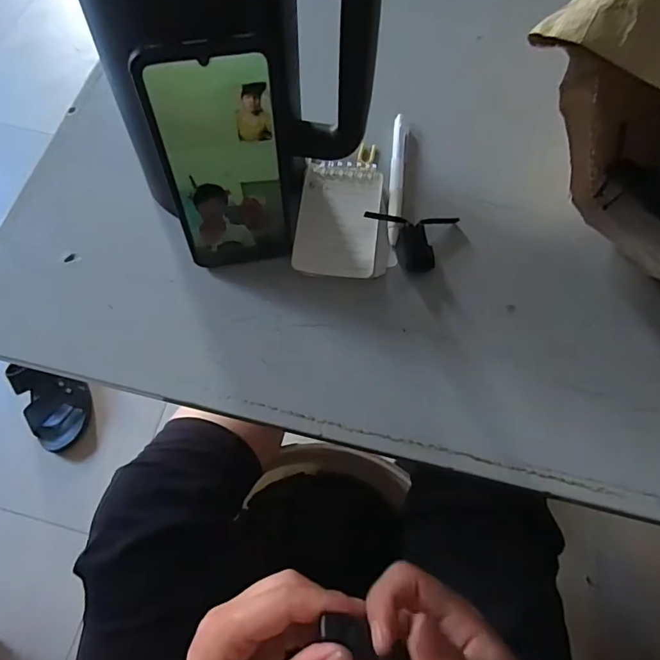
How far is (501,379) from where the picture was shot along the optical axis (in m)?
0.373

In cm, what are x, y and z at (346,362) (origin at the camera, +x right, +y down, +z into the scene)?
(1.3, 2.5, 37.2)

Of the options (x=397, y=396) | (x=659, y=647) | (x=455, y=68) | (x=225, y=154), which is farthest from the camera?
(x=659, y=647)

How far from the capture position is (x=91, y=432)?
878mm

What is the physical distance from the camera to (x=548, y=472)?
0.348m

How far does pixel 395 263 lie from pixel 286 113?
0.144 meters

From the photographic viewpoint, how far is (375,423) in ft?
1.162

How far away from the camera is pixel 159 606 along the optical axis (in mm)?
396

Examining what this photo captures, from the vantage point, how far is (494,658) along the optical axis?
23.5 cm

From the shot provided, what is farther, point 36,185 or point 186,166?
point 36,185

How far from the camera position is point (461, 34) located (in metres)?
0.537

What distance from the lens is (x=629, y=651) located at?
79.6cm

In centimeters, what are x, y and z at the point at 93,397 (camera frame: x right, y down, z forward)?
(-43.6, 12.5, 88.4)

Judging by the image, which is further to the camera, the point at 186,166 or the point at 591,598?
the point at 591,598

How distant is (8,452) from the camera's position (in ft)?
2.812

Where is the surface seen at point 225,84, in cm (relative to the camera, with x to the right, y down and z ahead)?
(-6.1, -14.2, 27.8)

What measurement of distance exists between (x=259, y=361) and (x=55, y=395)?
0.673 meters

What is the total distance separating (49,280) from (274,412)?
21.4 centimetres

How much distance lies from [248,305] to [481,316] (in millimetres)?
185

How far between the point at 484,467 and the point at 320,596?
0.156 meters

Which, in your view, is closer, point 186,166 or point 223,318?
point 186,166

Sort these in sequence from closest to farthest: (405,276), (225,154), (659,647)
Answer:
(225,154)
(405,276)
(659,647)

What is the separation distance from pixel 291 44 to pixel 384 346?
0.220 meters
